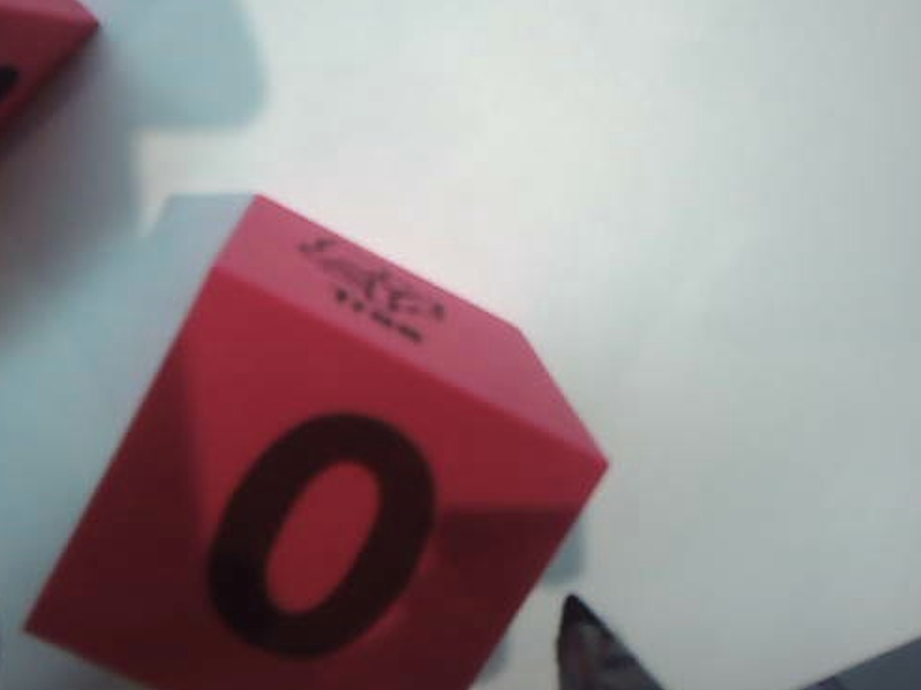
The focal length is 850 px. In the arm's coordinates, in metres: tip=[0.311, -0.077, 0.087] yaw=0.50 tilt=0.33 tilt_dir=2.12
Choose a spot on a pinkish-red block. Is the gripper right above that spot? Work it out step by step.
Pinkish-red block: at (322, 489)
Spot straight below the gripper: (275, 602)
Offset right in the picture ≈ 0.005 m
Offset up in the picture ≈ 0.014 m
Picture right, in the arm's axes = (cos(yaw), sin(yaw)) = (cos(0.50), sin(0.50)) = (0.878, 0.479)
Picture up, in the arm's axes = (-sin(yaw), cos(yaw)) = (-0.479, 0.878)
Move = offset right × picture right + offset up × picture up = 0.005 × (0.878, 0.479) + 0.014 × (-0.479, 0.878) = (-0.002, 0.015) m
Target = tip + move = (0.311, -0.077) + (-0.002, 0.015) = (0.309, -0.062) m
Distance to move = √((-0.002)² + 0.015²) = 0.015 m
Lined up (within 0.02 m)? 0.015 < 0.02, so yes
